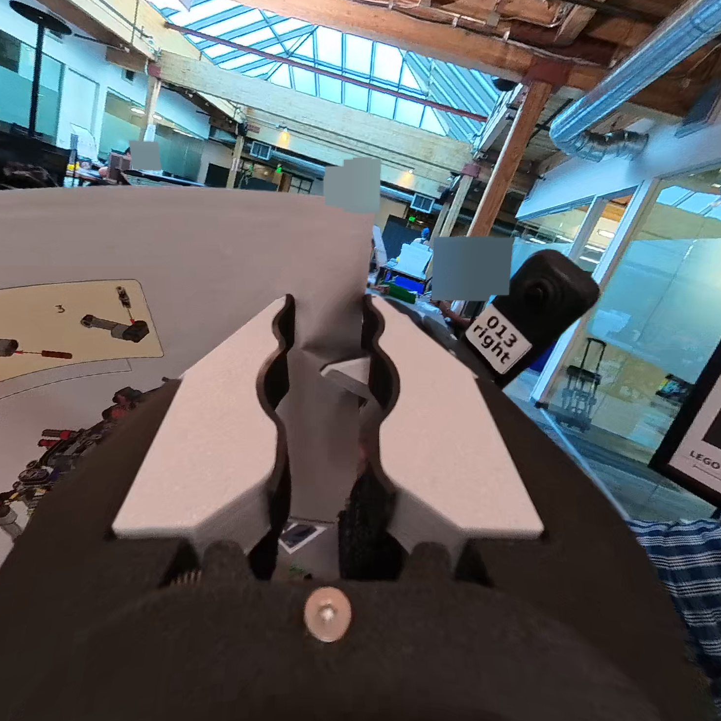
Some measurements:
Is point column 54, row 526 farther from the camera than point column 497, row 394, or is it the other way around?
Point column 497, row 394.

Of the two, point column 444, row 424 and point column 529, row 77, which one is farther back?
Point column 529, row 77.

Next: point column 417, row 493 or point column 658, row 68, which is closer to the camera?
Point column 417, row 493.

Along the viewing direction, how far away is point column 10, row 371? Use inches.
Around 6.4 inches.

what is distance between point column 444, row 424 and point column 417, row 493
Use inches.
Around 0.7 inches.

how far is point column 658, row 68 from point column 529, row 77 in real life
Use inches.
Around 52.3 inches.

